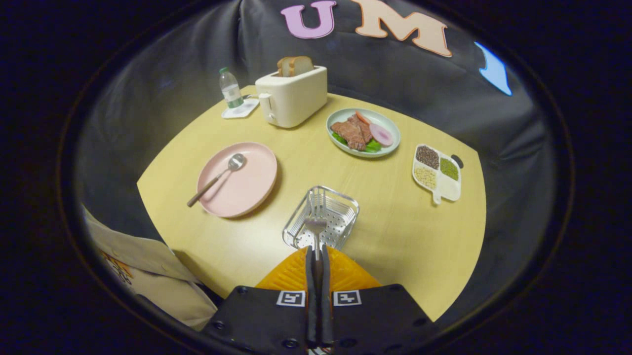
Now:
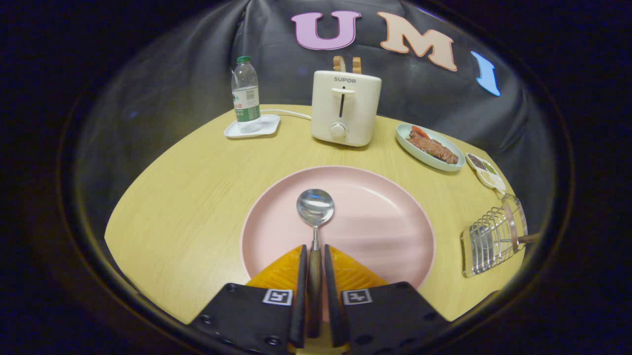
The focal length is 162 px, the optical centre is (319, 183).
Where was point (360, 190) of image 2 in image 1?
[261, 159]
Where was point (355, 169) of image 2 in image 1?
[260, 146]
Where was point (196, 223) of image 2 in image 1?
[193, 168]
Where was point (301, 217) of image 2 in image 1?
[226, 168]
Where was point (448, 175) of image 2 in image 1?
[360, 160]
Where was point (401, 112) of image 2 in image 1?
[381, 94]
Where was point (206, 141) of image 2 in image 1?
[212, 119]
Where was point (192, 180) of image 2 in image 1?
[197, 145]
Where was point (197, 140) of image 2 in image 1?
[207, 117]
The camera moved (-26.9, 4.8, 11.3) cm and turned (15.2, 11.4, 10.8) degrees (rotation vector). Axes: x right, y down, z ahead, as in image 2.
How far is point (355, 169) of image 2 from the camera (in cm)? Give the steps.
Same point in image 1: (260, 146)
Lens distortion: too large to triangulate
Depth ≈ 22.1 cm
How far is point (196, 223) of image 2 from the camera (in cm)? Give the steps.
Same point in image 1: (193, 168)
Lens distortion: too large to triangulate
Depth ≈ 17.0 cm
